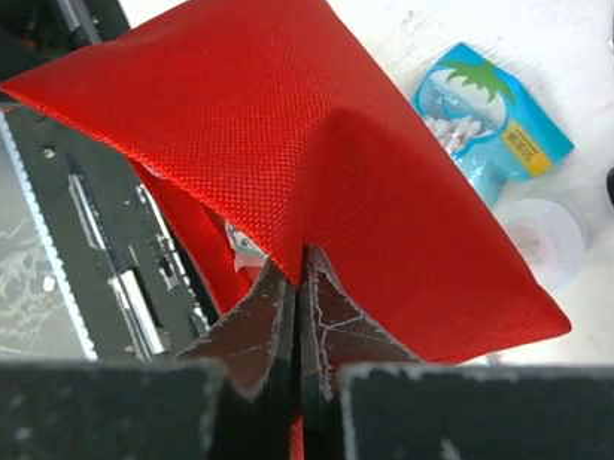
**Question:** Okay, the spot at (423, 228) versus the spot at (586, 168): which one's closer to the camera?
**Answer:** the spot at (423, 228)

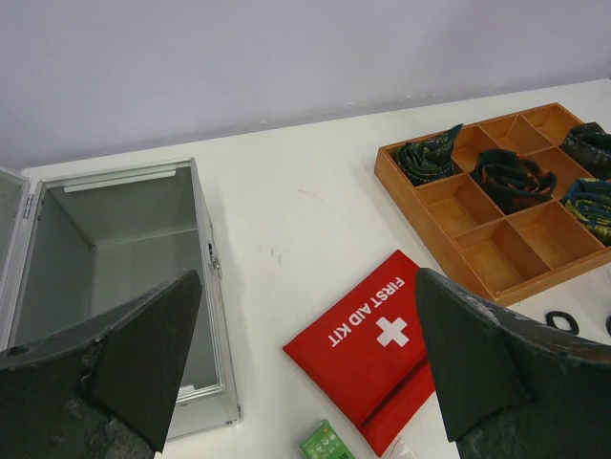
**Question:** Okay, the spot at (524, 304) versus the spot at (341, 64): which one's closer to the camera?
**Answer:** the spot at (524, 304)

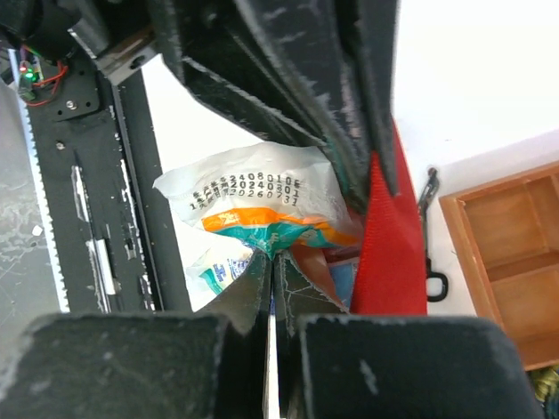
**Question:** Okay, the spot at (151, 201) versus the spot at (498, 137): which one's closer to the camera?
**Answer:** the spot at (498, 137)

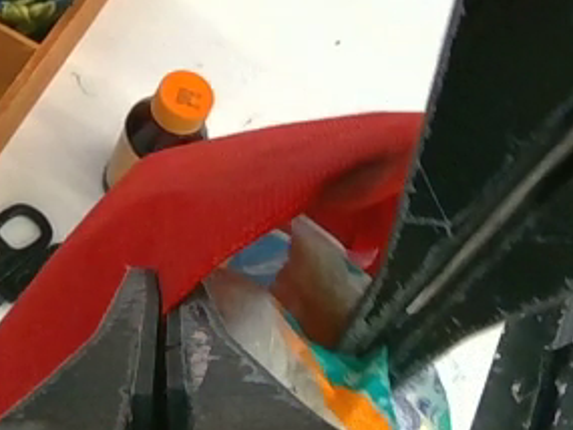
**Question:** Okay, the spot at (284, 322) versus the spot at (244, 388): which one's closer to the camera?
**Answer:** the spot at (244, 388)

